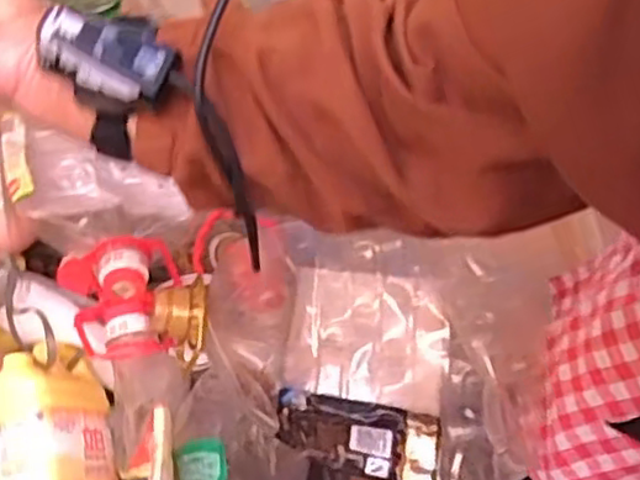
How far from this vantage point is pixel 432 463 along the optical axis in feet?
2.291

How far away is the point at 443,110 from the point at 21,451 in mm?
492

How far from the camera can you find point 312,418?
2.318 ft

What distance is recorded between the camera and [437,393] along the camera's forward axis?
28.44 inches

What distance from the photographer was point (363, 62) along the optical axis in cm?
36.9

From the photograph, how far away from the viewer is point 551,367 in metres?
0.692

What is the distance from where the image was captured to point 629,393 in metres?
0.627

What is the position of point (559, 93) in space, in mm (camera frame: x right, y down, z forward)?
(73, -49, 279)

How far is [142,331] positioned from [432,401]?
0.853 feet

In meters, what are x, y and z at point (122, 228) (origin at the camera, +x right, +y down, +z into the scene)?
(-0.208, -0.011, 0.784)

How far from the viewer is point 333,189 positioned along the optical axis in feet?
1.249

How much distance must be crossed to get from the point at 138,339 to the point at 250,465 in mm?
331

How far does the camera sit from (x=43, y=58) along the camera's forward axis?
1.193ft

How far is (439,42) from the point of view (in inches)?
13.10

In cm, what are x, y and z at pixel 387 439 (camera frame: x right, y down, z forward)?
(4.9, 16.9, 70.1)
